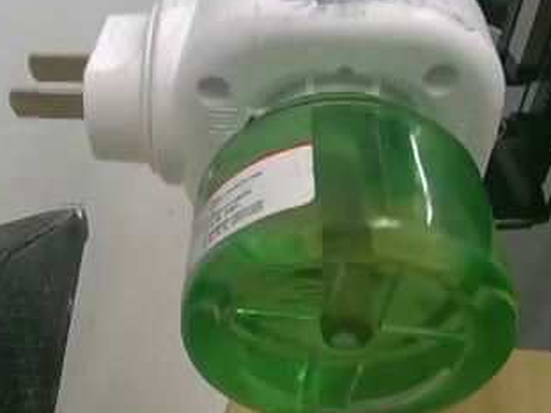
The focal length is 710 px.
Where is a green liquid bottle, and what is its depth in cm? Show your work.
Position in the image: (341, 266)
Edges: (194, 263), (504, 263)
Apparent size = 504 - 194 = 310 px
Actual size: about 3.7 cm
Distance from the camera = focal length * actual size / apparent size = 710 * 3.7 / 310 = 8.5 cm
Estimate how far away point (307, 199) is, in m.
0.08
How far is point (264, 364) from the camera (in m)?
0.09
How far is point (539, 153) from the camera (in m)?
0.14
